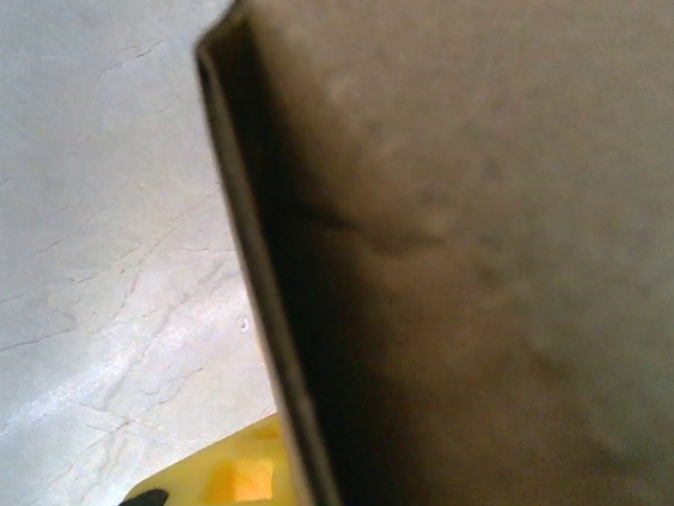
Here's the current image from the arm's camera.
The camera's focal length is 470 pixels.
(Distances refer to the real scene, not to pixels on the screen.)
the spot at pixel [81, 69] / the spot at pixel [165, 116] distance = 44 mm
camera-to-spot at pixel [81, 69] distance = 211 mm
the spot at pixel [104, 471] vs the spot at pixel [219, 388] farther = the spot at pixel [219, 388]
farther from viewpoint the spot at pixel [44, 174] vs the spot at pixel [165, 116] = the spot at pixel [165, 116]
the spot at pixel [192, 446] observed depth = 293 mm
